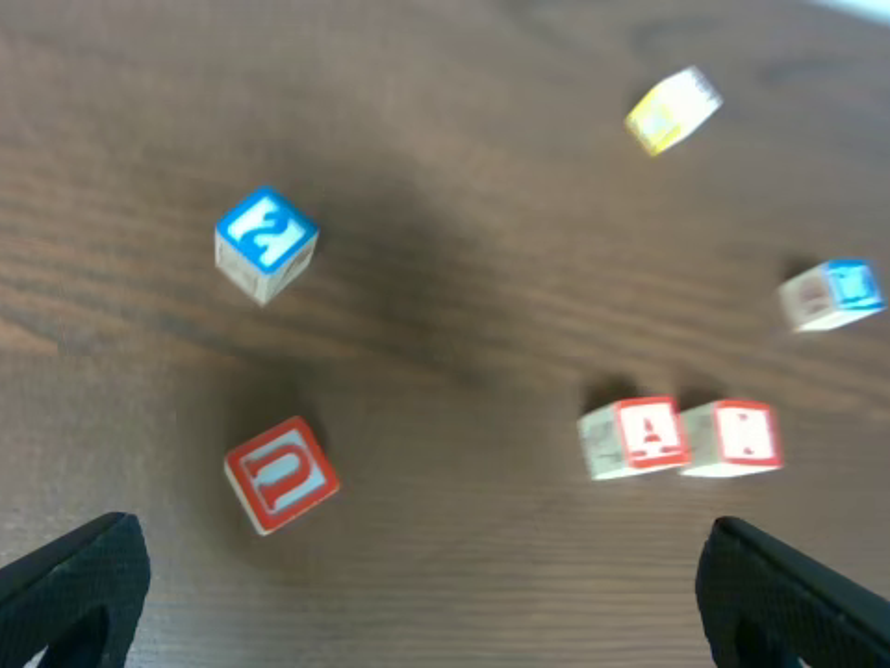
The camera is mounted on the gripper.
[request] From the camera's view, to which side is the block at (279,472) displaced from the gripper, right or left?
[reply] Left
[request] Which way should the red-faced cube at (729,425) slide to reach the farther side edge of the photo, left or right?
[reply] Left
[request] Between the block at (279,472) and the red-faced cube at (729,425), which has the larger pixel column number, counting from the image's left edge: the red-faced cube at (729,425) or the block at (279,472)?
[reply] The red-faced cube
